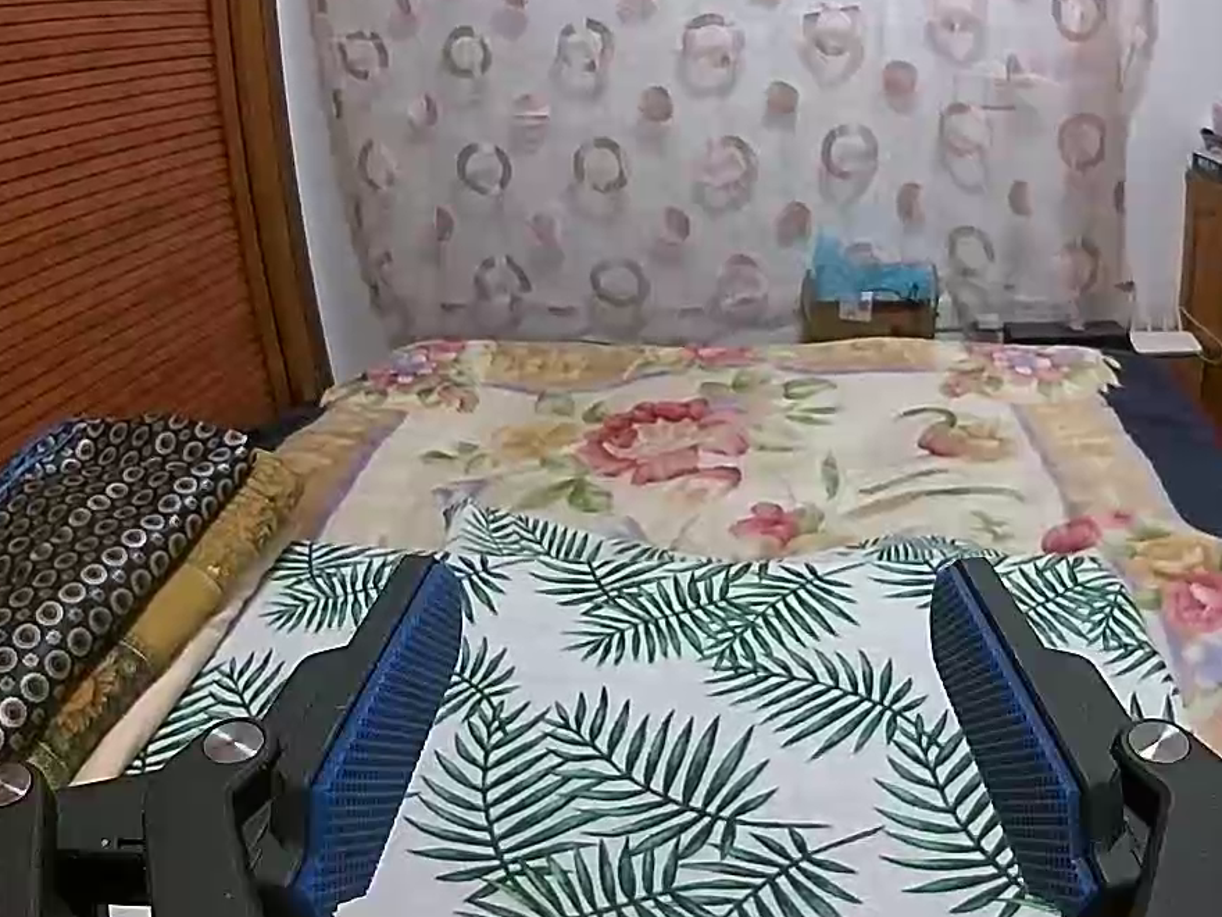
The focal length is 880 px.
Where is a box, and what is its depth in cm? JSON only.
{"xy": [869, 295], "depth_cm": 208.0}
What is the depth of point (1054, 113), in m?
2.035
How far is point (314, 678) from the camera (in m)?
0.089
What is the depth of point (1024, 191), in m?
2.113
